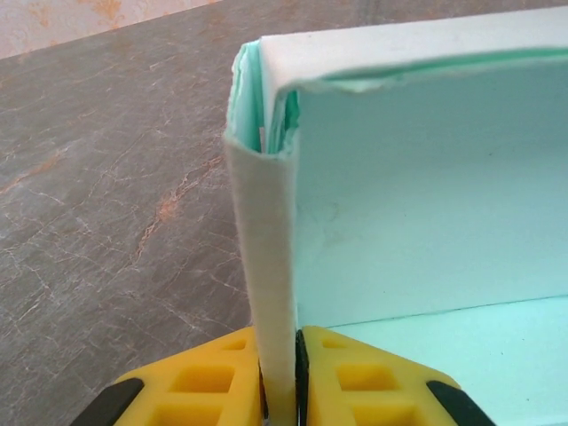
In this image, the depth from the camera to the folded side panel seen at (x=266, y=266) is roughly 4.9 cm.
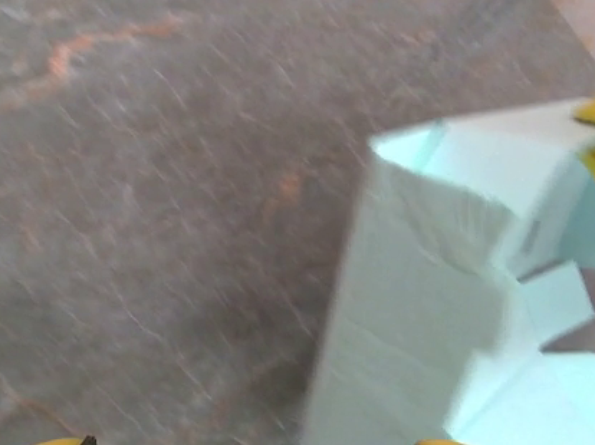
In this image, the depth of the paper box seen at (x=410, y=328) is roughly 14.5 cm.
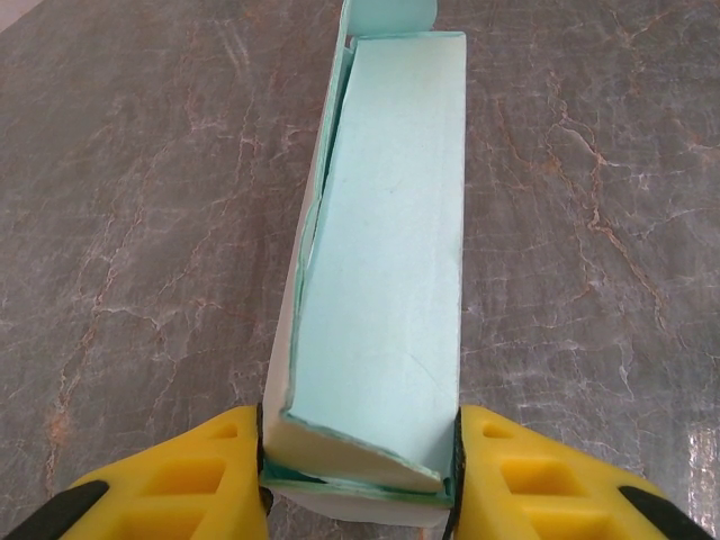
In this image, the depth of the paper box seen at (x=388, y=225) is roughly 11.0 cm.
